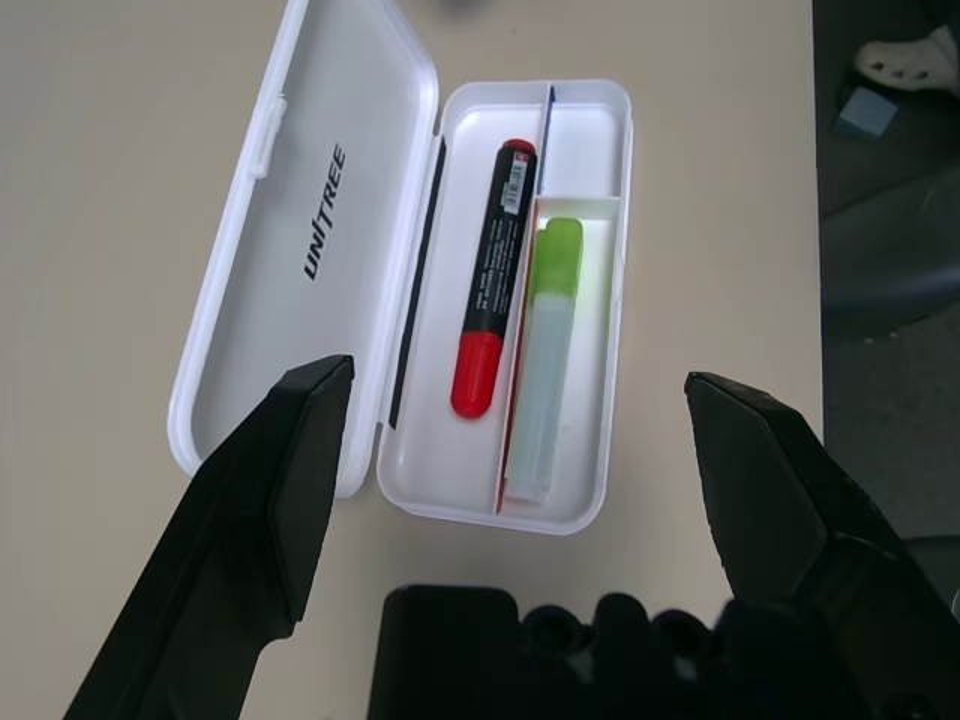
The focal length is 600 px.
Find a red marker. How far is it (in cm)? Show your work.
Position in the image: (515, 171)
Edges: (474, 275), (514, 282)
Size in pixels = √((514 − 474)² + (282 − 275)²) = 41 px
Actual size ≈ 1.7 cm
Depth = focal length × actual size ÷ size in pixels = 600 × 1.7 ÷ 41 = 24.9 cm
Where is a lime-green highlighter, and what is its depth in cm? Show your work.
Position in the image: (555, 273)
Edges: (526, 499), (562, 218)
Size in pixels = √((562 − 526)² + (499 − 218)²) = 283 px
Actual size ≈ 11.2 cm
Depth = focal length × actual size ÷ size in pixels = 600 × 11.2 ÷ 283 = 23.7 cm
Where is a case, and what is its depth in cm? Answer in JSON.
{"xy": [345, 248], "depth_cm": 22.8}
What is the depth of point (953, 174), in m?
0.36
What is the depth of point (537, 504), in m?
0.23
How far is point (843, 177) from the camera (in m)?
1.03
